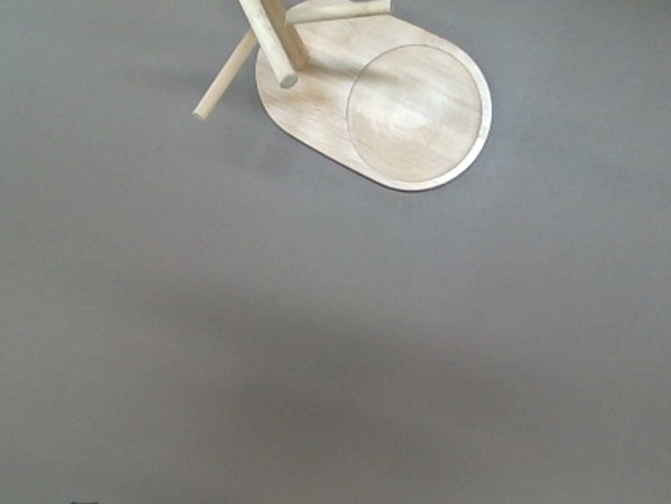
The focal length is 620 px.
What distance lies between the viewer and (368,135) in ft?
1.824

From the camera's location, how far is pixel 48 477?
61.8cm

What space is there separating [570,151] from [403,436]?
302 millimetres

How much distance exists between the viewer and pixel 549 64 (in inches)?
21.42

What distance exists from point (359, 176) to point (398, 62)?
0.105 meters

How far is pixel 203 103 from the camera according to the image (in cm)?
41.4

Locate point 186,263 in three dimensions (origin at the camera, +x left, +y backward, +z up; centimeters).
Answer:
(14.3, -58.7, -1.2)

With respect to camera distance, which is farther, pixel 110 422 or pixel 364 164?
pixel 110 422

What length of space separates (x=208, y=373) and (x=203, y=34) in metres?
0.319

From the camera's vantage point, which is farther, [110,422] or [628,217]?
[110,422]

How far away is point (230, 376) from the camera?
23.29 inches

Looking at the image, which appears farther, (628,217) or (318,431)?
(318,431)

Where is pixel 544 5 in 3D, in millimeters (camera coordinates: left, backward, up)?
(-180, -541, 212)

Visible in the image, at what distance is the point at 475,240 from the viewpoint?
0.561m

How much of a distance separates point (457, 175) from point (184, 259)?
265 millimetres

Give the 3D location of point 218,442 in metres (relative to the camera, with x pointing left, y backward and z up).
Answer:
(0.117, -0.598, -0.190)

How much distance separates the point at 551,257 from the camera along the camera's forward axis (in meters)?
0.556

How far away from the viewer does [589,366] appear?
0.560 m

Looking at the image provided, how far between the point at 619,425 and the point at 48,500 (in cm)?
57.4

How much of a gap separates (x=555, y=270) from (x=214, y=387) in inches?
13.36

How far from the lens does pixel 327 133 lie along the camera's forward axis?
0.560 metres
